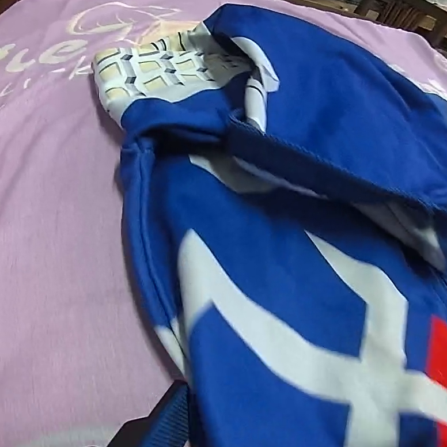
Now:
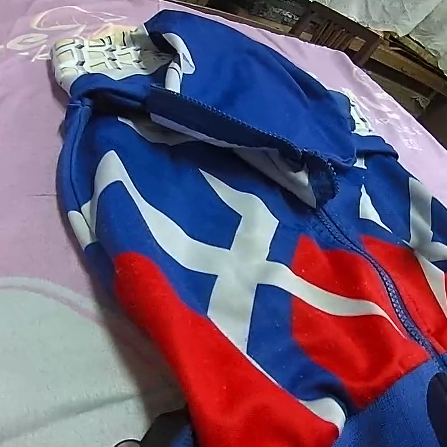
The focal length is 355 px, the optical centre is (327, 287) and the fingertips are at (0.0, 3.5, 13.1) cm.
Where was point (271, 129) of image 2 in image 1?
[386, 168]
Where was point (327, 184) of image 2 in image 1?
out of view
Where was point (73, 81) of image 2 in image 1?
[125, 109]
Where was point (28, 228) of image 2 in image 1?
[99, 351]
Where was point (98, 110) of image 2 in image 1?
[163, 151]
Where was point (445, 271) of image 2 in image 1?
out of view
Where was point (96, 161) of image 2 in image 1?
[174, 247]
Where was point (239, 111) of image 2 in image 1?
[346, 145]
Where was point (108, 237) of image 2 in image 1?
[210, 376]
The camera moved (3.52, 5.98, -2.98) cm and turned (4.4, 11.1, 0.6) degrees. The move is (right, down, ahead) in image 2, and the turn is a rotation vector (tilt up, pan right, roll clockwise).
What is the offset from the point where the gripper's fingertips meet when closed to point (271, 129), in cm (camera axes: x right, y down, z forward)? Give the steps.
Match in image 1: (386, 168)
Lens distortion: too large to triangulate
Estimated depth: about 26.0 cm
Right of the camera: about -4.5 cm
Down from the camera: about -12.6 cm
Offset = (right, down, depth) - fingertips = (-4.5, -12.6, 26.0) - (0.0, 3.5, 13.1) = (-4.5, -16.1, 12.9) cm
Would closing now pinch that exact spot? no
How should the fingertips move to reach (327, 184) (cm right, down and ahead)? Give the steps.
Match in image 1: out of view, so can't triangulate
Estimated depth: about 22.6 cm
Right of the camera: about 0.0 cm
Down from the camera: about -6.8 cm
Offset = (right, down, depth) - fingertips = (0.0, -6.8, 22.6) - (0.0, 3.5, 13.1) = (0.0, -10.3, 9.5) cm
Would closing now pinch that exact spot? no
